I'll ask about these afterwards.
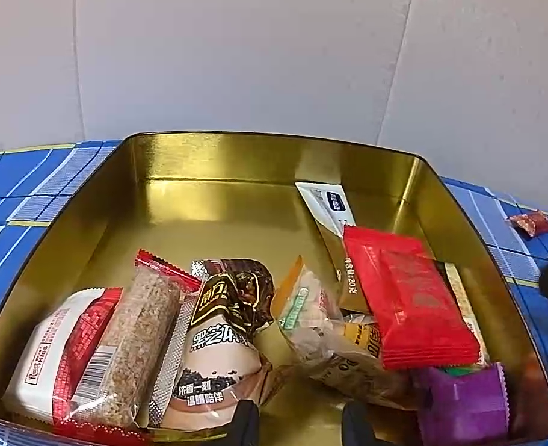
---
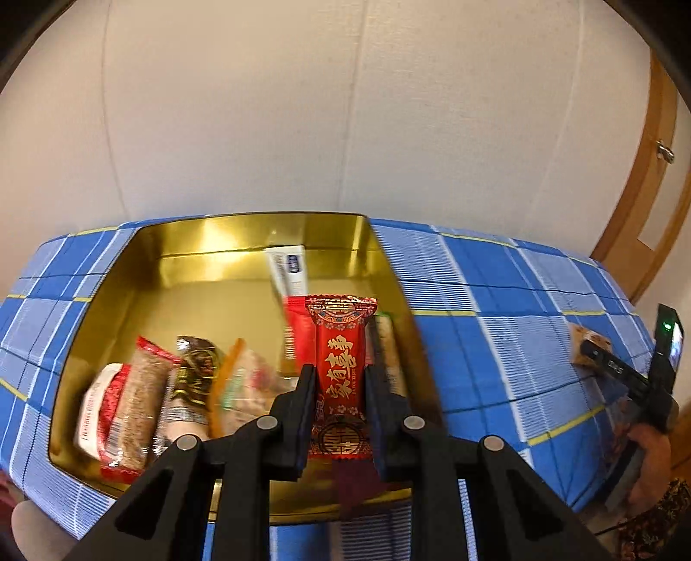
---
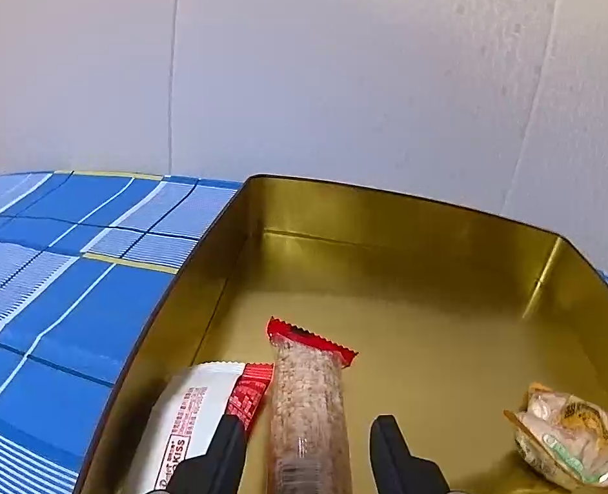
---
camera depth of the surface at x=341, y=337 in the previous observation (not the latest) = 0.112 meters.
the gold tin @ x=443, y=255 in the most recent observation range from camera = 0.322 meters.
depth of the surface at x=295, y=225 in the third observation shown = 0.326 meters.
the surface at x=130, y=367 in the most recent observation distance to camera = 0.125 meters.
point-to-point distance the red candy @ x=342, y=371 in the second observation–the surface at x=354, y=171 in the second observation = 0.345 meters.
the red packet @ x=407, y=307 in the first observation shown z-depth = 0.175 meters.
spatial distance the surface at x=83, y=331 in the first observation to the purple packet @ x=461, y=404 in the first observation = 0.195 meters.
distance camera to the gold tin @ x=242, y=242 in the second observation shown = 0.292 meters.
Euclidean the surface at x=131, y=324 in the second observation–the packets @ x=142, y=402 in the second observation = 0.115 meters.
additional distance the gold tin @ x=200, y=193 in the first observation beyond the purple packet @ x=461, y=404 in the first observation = 0.195 meters.
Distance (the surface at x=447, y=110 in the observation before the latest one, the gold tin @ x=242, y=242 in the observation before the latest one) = 0.345 meters.
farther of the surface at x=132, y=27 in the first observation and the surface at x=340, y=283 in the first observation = The surface at x=132, y=27 in the first observation.
